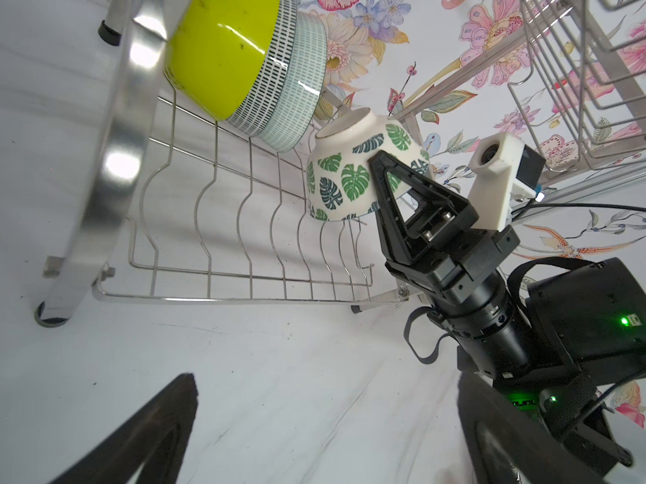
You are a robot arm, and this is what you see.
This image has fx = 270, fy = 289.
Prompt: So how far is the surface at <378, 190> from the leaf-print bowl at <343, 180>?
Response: 2.9 centimeters

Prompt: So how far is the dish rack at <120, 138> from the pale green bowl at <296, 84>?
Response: 15.4 centimeters

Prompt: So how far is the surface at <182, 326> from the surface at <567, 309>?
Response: 29.0 centimeters

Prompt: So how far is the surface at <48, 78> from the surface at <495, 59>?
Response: 43.1 centimeters

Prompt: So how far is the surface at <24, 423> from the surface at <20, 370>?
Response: 2.6 centimeters

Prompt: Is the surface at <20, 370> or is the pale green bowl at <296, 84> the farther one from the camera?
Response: the pale green bowl at <296, 84>

